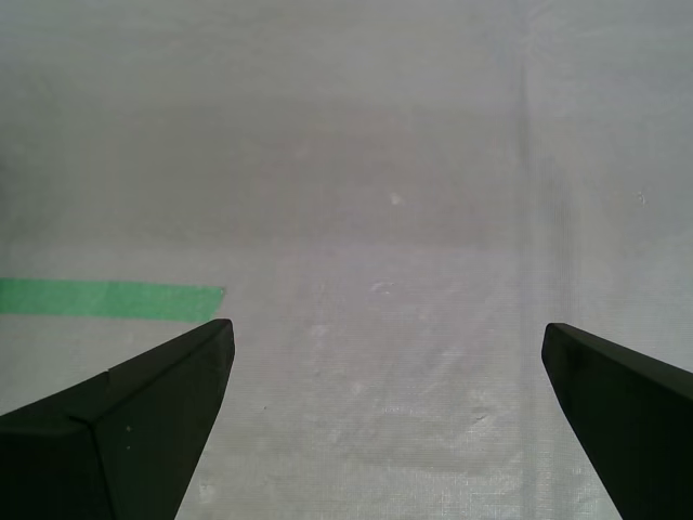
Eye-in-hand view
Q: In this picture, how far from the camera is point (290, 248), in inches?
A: About 8.8 inches
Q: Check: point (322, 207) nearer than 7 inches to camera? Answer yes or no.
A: No
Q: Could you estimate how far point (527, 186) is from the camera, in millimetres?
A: About 231 millimetres
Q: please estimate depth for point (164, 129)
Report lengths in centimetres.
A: About 23.2 centimetres
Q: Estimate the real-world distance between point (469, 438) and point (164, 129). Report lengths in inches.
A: About 9.2 inches
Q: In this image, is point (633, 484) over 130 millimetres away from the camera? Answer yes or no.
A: No
